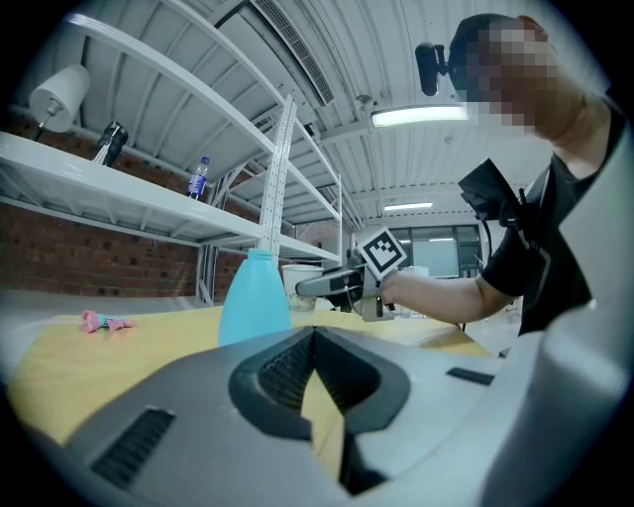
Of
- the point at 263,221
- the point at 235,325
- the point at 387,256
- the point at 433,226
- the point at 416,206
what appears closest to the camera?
the point at 235,325

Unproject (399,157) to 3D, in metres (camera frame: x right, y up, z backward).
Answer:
(1.489, 1.728, -2.219)

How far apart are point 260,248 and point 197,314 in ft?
1.04

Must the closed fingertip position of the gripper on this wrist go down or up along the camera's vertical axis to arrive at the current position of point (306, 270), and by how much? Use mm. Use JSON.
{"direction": "up", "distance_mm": 24}

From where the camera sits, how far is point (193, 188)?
1.332 ft

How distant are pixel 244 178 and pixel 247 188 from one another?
0.39 metres

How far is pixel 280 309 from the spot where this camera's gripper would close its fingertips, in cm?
5.1

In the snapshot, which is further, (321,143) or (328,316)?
(321,143)

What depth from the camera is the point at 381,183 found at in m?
3.08

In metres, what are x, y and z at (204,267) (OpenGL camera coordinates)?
(-0.711, -0.090, -0.817)

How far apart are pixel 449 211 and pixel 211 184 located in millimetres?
6102

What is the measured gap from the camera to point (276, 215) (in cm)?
64.4

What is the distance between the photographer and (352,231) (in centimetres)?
523.5

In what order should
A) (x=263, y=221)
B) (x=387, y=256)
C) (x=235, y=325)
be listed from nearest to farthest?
(x=235, y=325) < (x=387, y=256) < (x=263, y=221)

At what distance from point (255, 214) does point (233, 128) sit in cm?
89.8

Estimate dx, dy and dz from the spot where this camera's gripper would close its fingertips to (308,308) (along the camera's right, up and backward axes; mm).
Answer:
(-23, -46, -152)

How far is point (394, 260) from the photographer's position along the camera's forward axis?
0.744ft

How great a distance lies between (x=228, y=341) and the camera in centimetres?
11.1

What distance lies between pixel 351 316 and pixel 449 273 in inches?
222.49

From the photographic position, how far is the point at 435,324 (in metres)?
0.30

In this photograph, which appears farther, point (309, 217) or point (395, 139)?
point (395, 139)

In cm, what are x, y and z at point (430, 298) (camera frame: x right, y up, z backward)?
(20.0, -7.9, -22.1)

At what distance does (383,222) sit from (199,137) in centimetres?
546.1

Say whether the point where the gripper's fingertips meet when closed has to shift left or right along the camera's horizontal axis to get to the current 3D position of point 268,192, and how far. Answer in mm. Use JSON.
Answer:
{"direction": "left", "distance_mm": 210}

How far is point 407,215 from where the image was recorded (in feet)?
15.53

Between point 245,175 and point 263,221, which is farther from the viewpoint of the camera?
point 245,175

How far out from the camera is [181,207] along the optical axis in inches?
11.46
